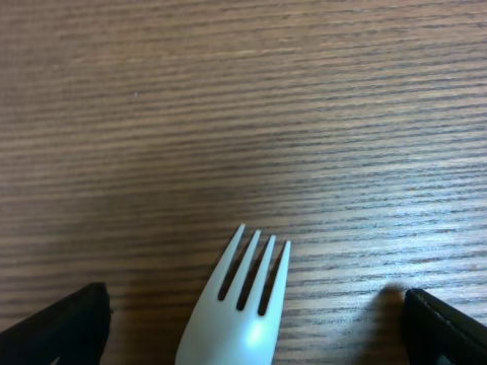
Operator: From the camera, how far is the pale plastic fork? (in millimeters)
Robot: approx. 96mm
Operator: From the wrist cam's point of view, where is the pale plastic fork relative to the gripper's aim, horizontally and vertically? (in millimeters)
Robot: 7mm left, then 10mm down
